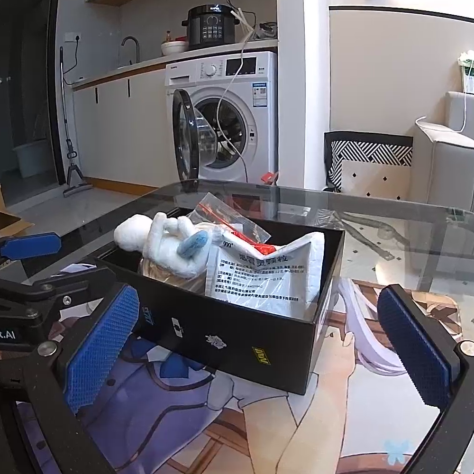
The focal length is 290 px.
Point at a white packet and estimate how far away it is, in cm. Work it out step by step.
Location: (280, 283)
Edge pixels: (207, 266), (320, 276)
Span in pixels = sqrt((320 - 207)**2 + (276 - 266)**2) = 113 px
Physical span ~ 7.6 cm
Depth = focal length * physical span / span in pixels = 290 * 7.6 / 113 = 19.5 cm
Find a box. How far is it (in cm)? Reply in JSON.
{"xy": [269, 349], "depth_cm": 16.1}
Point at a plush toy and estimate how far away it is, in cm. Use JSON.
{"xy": [174, 244], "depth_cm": 20.1}
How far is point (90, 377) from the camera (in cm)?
6.3
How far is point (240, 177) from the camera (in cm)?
138.1
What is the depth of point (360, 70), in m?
1.486
